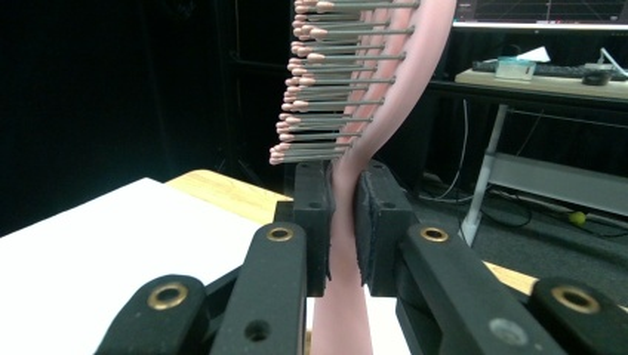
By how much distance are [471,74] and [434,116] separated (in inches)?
17.75

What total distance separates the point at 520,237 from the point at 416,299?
1753 millimetres

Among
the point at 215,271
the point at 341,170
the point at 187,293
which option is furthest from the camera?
the point at 215,271

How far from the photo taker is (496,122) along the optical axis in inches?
51.76

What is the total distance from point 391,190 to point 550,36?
1.473 metres

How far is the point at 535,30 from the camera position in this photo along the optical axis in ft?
3.873

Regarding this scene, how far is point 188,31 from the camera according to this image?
1.217 meters

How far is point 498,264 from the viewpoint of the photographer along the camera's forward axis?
1357mm

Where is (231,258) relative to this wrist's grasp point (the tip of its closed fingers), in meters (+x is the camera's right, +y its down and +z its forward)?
(-0.092, 0.076, 0.217)

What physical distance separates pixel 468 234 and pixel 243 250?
1.440 m

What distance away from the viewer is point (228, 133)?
1.404 metres

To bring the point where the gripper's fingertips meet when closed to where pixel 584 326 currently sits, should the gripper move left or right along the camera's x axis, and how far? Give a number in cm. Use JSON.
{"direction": "right", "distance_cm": 3.3}

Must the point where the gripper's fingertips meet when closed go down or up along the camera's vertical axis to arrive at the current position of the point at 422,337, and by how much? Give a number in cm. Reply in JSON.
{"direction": "down", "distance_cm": 2.6}

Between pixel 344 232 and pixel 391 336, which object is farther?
pixel 391 336

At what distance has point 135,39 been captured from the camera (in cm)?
107.1

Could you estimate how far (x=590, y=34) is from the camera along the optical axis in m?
1.119

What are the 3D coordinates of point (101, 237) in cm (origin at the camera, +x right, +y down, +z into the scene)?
(-23.6, 6.7, 35.6)

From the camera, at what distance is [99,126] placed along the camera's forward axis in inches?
40.98

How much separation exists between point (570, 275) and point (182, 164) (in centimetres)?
165.5

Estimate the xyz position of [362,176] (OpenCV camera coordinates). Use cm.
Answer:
(1.4, 0.0, 9.5)

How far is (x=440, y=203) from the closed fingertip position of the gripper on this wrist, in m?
1.733

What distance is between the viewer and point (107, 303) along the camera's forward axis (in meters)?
0.274

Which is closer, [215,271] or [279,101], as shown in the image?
[215,271]

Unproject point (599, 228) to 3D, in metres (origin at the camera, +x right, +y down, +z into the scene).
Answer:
(1.394, 0.250, 1.559)

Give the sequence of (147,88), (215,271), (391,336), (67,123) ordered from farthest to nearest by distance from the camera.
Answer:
(147,88) → (67,123) → (215,271) → (391,336)

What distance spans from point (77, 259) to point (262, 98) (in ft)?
3.721
